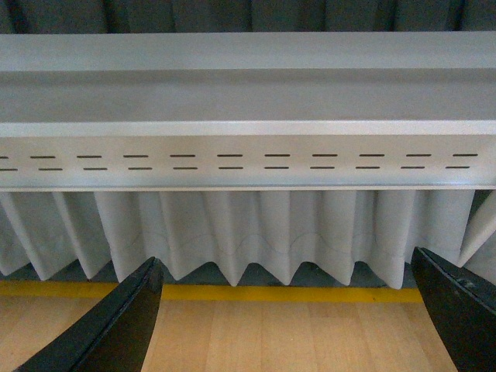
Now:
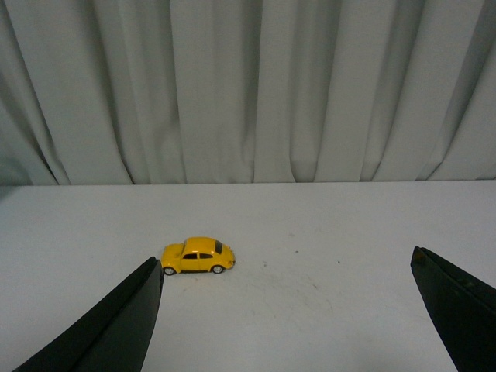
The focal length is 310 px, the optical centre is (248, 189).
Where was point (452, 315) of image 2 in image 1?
on the gripper
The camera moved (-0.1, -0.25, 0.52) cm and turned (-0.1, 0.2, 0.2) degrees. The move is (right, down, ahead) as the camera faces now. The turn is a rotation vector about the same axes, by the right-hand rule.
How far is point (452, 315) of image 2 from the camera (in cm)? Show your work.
Same point in image 1: it moves with the camera, so can't triangulate
Depth by eye ≈ 8.1 cm
